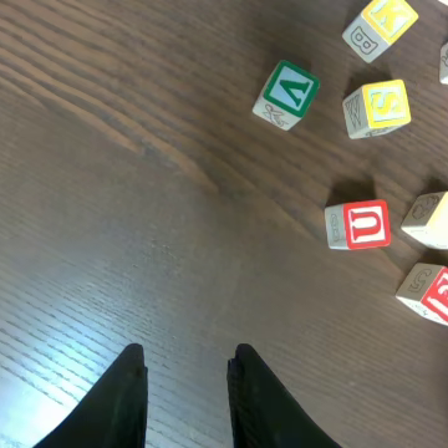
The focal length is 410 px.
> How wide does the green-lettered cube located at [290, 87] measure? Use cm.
3.2
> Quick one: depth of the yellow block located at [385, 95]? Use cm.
26.6
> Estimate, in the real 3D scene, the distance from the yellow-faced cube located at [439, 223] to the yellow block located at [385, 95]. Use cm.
9.2
